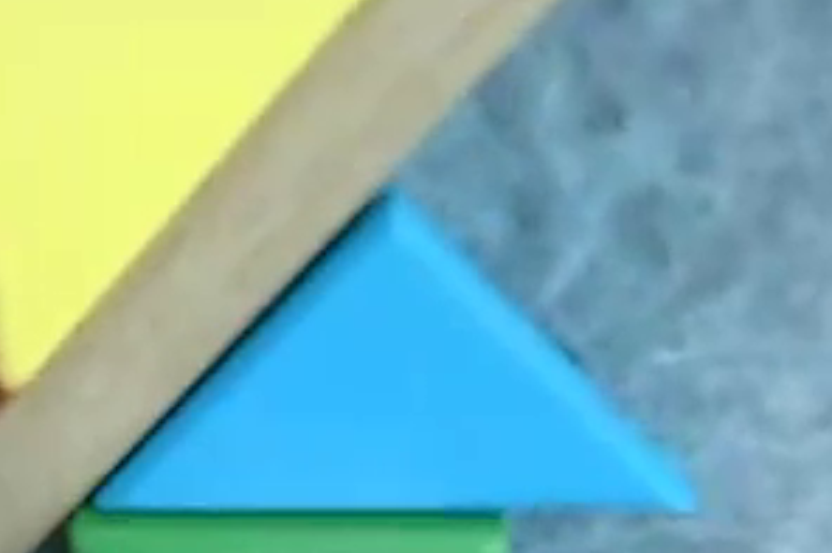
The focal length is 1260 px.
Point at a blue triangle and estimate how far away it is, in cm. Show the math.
Pixel: (392, 385)
Edges: (394, 195), (394, 509)
Span in pixels = 509 - 195 = 314 px
Real span ~ 2.6 cm
Distance = focal length * real span / span in pixels = 1260 * 2.6 / 314 = 10.4 cm
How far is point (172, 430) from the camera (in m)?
0.10
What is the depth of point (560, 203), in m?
0.10
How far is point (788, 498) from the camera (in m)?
0.11
